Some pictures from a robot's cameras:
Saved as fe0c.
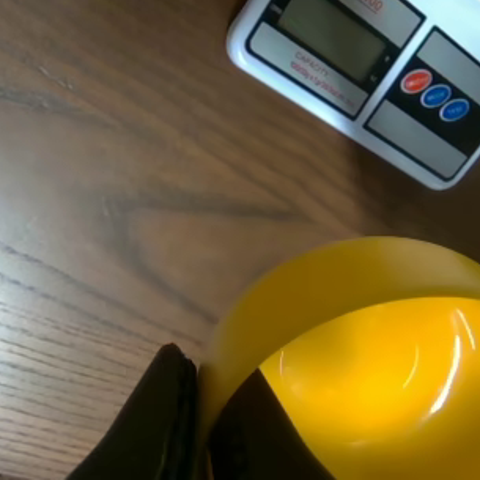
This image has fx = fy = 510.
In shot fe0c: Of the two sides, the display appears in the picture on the right.
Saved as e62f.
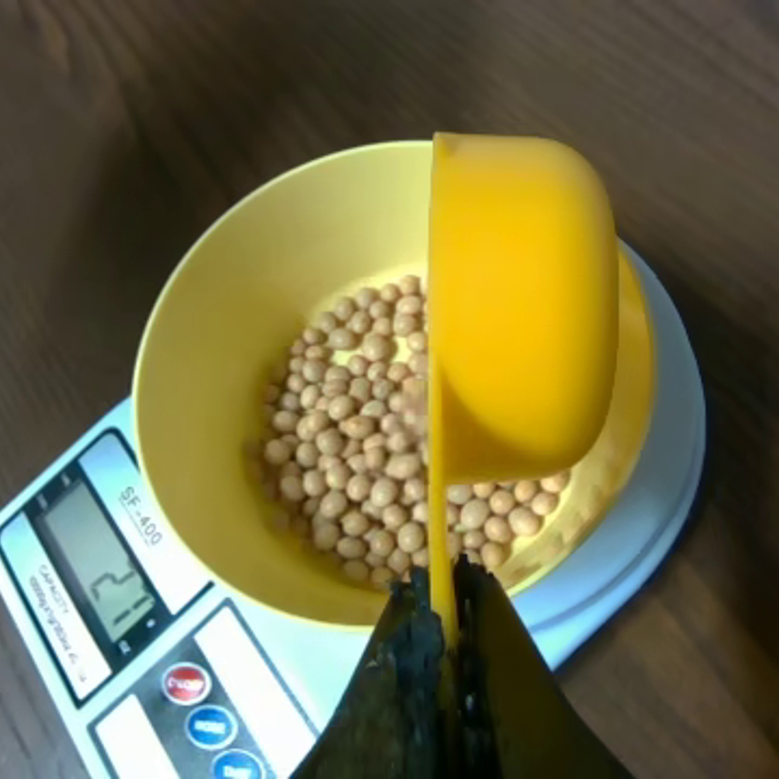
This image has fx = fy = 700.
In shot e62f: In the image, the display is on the left.
